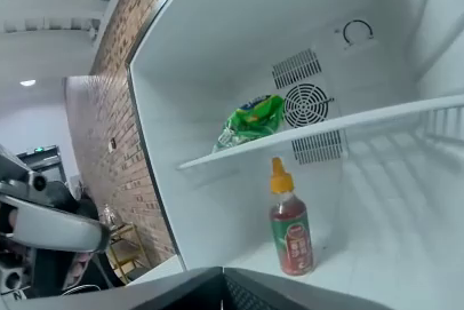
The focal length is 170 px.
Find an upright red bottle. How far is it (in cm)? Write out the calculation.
Position in the image: (293, 228)
Endpoints: (269, 219), (307, 213)
Span in pixels = √((307 - 269)² + (219 - 213)²) = 38 px
Physical span ≈ 5.4 cm
Distance = focal length · physical span / span in pixels = 170 · 5.4 / 38 = 24.2 cm
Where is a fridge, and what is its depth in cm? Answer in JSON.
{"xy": [206, 38], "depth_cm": 22.1}
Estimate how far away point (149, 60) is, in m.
0.236
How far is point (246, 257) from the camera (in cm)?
32.8
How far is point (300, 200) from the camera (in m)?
0.234
